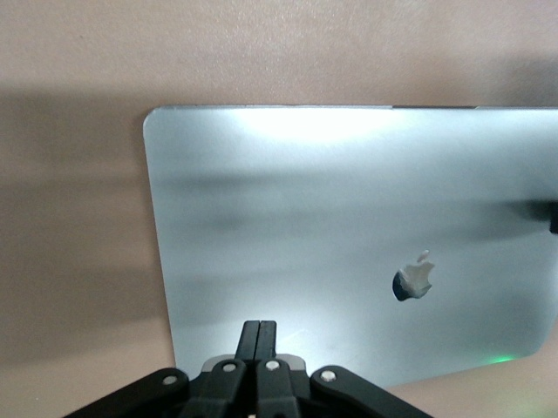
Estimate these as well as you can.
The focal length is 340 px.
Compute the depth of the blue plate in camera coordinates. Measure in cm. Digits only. not found
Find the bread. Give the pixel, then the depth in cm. can't see any bread
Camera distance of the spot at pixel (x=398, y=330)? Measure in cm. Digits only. 25.5
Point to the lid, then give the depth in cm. (x=349, y=218), 20.6 centimeters
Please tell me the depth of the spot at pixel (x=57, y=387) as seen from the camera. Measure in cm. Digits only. 20.0
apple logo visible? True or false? true
